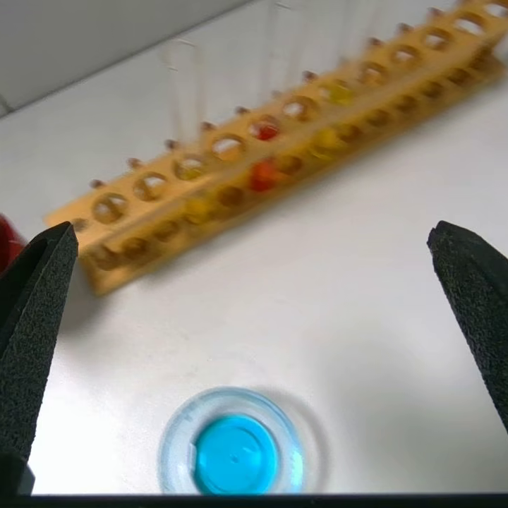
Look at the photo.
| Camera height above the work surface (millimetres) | 347 |
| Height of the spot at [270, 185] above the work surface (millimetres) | 18 |
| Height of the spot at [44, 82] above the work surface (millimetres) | 18 |
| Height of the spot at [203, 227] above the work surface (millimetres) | 15 |
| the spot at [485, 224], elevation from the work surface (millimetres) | 0 |
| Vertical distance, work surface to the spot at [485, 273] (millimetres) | 254 |
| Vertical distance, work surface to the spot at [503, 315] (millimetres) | 256 |
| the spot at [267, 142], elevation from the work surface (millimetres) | 89 |
